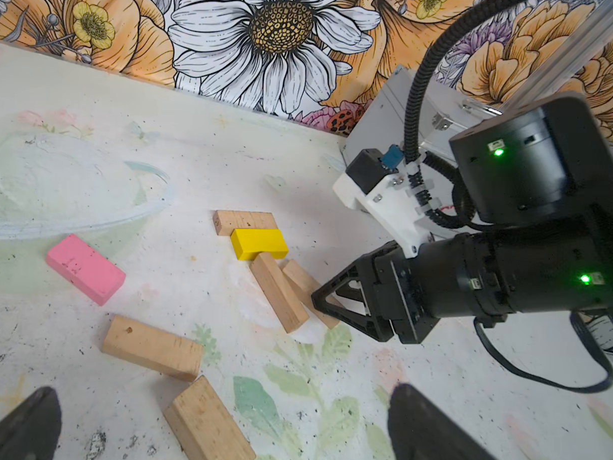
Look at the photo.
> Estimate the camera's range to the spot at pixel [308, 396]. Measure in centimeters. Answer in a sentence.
The spot at pixel [308, 396] appears at a camera distance of 31.2 cm.
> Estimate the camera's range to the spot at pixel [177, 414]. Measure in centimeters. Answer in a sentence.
The spot at pixel [177, 414] appears at a camera distance of 21.9 cm.
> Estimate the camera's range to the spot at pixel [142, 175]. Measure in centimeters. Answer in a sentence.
The spot at pixel [142, 175] appears at a camera distance of 36.0 cm.
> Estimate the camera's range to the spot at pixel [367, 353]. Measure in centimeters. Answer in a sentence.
The spot at pixel [367, 353] appears at a camera distance of 38.2 cm.
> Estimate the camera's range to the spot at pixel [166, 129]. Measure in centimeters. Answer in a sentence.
The spot at pixel [166, 129] appears at a camera distance of 43.4 cm.
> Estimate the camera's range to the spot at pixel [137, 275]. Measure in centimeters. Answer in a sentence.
The spot at pixel [137, 275] appears at a camera distance of 28.6 cm.
